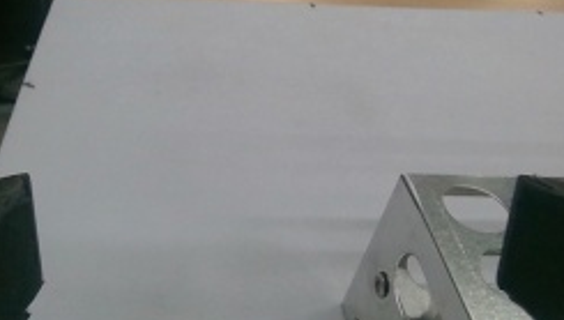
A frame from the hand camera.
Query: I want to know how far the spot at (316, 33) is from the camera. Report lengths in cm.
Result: 37.9 cm.
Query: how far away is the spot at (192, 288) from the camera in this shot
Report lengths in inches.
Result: 7.8 in.
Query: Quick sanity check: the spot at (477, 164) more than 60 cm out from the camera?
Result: No.
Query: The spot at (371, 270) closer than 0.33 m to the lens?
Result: Yes.
